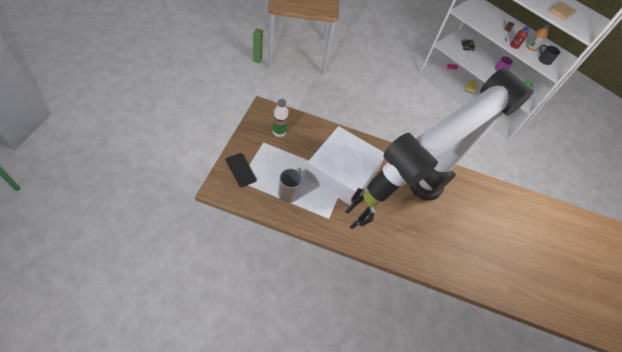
What's the z-distance of point 369,123 from the camera?
Answer:
2.6 m
What is the depth separation between the bottle at 280,118 and point 298,96, the farther of the two?
Answer:
1.2 m
Give me the depth of the box at 344,164.
Answer:
1.4 m
How far is the mug at 289,181 from where the picture was taken?
Answer:
1.4 m
Guess how far the phone at 240,169 is from the lens.
Answer:
1.4 m
Point 24,74 is how far from the camera?
Answer:
2.0 m
Which is at a greater distance from the camera, point 425,347 or point 161,108?
Answer:
point 161,108
Distance from camera to point 206,86: does it exceed 6.4 m? (yes/no)
Answer:
no
